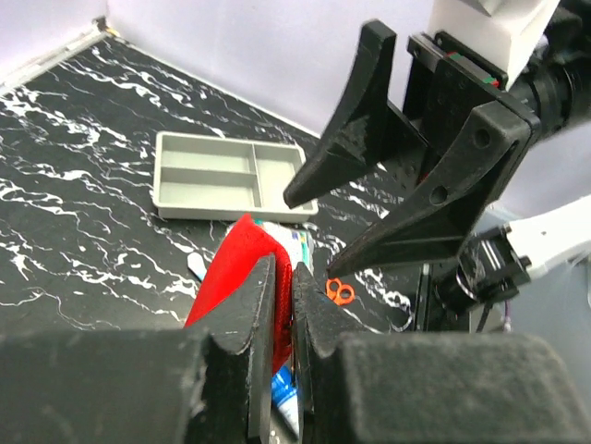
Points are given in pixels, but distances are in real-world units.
how far away is the spot at pixel (215, 322) from the spot at pixel (365, 296) 18.3 inches
The spot at pixel (152, 168) — depth? 21.5 inches
Which is at less depth: the spot at pixel (295, 48) or the spot at pixel (215, 322)? the spot at pixel (215, 322)
Need depth of the spot at pixel (171, 166) from the camera. 20.3 inches
